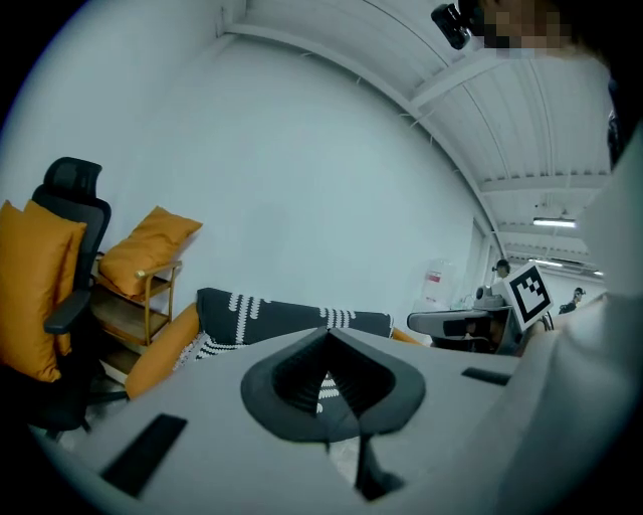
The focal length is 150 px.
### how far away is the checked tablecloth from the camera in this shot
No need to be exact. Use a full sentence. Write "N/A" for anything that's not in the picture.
N/A

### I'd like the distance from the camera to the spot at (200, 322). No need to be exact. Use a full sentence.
The range from the camera to the spot at (200, 322) is 25 inches.

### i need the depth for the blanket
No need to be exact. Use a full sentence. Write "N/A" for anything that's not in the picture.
The blanket appears at a camera distance of 31 inches.

